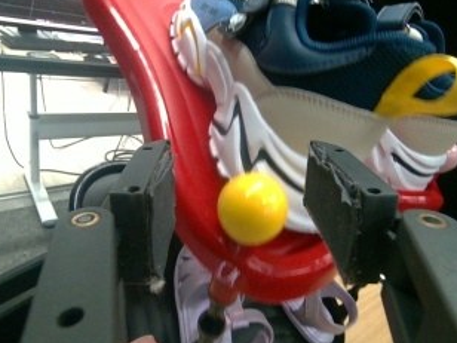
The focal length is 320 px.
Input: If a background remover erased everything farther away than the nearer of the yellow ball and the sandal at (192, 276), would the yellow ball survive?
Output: yes
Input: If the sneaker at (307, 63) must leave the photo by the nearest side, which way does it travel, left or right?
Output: right
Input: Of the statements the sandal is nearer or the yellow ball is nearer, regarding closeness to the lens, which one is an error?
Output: the sandal is nearer
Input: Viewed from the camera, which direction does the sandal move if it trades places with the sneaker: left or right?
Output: right
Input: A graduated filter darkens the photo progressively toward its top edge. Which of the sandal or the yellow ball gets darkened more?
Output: the yellow ball
